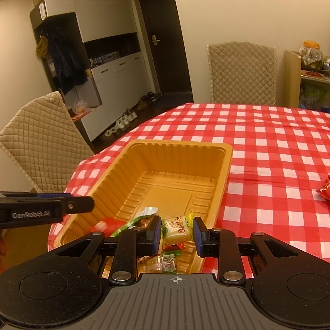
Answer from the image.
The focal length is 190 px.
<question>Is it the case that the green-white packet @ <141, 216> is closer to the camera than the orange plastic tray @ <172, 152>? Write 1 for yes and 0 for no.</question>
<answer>1</answer>
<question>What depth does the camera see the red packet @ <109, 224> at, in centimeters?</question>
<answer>27.8</answer>
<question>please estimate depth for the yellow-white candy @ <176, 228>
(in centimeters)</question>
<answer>13.0</answer>
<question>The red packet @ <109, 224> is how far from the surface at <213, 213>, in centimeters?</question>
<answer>16.2</answer>
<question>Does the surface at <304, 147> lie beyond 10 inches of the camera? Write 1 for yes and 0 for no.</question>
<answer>1</answer>
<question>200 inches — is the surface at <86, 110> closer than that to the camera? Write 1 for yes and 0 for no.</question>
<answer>1</answer>
